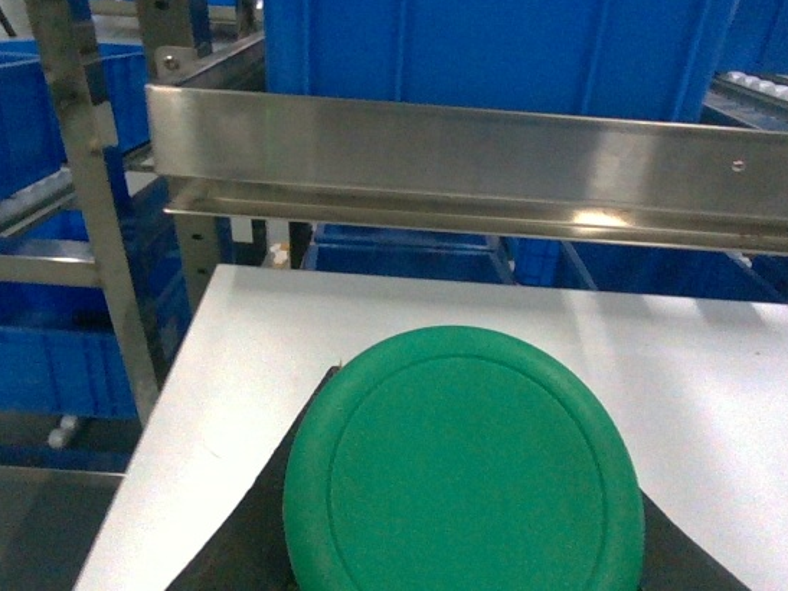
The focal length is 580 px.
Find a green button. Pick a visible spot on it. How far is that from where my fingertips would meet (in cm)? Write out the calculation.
Where the fingertips would meet: at (427, 386), depth ~ 10.1 cm
Green button: at (457, 461), depth ~ 6.4 cm
Forward = object depth - fingertip depth = 6.4 - 10.1 = -3.7 cm
Right of the fingertips ~ 0.0 cm
Down from the fingertips ~ 0.0 cm
Total distance = sqrt(forward**2 + right**2 + down**2) = sqrt((-3.7)**2 + 0.0**2 + 0.0**2) = 3.7 cm
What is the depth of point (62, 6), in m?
0.497
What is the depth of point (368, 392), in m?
0.067
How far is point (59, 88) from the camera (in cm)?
54.1
